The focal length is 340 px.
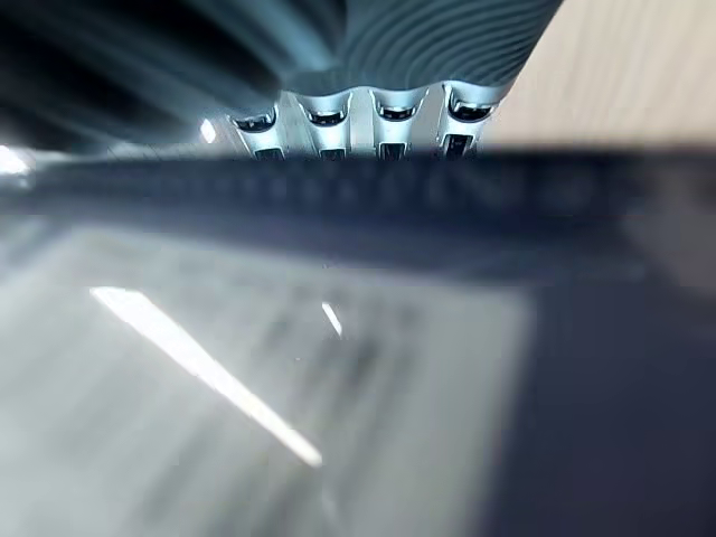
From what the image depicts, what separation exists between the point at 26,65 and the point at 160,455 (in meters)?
0.142

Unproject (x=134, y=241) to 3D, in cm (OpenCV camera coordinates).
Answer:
(-7.6, -1.5, 12.3)

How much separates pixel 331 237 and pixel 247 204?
1.9cm

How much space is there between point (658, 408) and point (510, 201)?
0.167 ft

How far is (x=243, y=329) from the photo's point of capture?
0.362 feet

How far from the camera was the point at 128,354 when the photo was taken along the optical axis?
138 millimetres

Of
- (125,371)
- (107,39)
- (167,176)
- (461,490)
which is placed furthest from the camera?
(125,371)

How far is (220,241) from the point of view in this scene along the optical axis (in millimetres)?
69

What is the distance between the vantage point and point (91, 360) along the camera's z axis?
150 millimetres

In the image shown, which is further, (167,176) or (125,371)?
(125,371)

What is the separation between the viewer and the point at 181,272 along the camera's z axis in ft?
0.388

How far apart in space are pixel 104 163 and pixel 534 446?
0.376ft

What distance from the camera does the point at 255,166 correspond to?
0.065m

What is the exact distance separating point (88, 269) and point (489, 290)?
0.478 ft

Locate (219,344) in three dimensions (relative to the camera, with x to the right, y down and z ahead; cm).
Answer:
(-4.2, 2.1, 11.3)

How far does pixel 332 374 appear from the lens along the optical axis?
0.317ft

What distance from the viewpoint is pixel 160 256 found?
4.68 inches

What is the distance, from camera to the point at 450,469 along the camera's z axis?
0.322 feet

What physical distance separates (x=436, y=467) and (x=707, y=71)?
6.83 inches

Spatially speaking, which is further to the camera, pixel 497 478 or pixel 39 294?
pixel 39 294

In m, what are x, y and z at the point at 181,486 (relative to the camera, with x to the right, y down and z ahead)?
(-0.061, 0.075, 0.126)

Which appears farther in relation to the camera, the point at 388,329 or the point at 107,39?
the point at 388,329

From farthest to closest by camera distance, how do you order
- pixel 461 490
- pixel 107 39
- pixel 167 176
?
pixel 461 490
pixel 167 176
pixel 107 39
